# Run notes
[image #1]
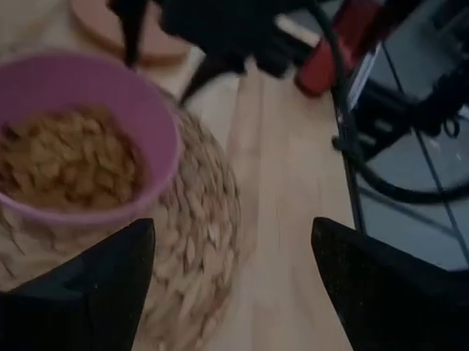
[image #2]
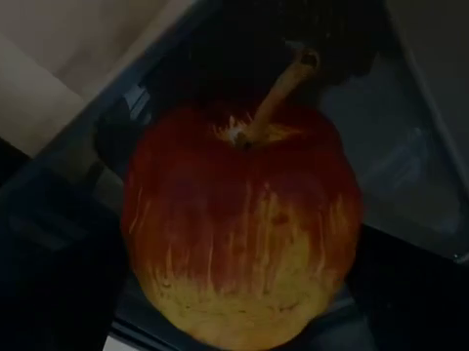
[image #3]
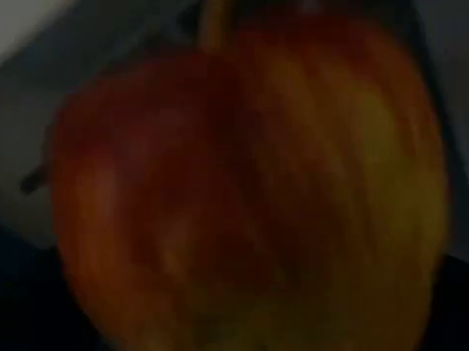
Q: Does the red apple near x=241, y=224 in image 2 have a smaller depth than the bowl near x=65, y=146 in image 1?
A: yes
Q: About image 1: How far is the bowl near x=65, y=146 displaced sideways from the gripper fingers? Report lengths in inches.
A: left: 4.8
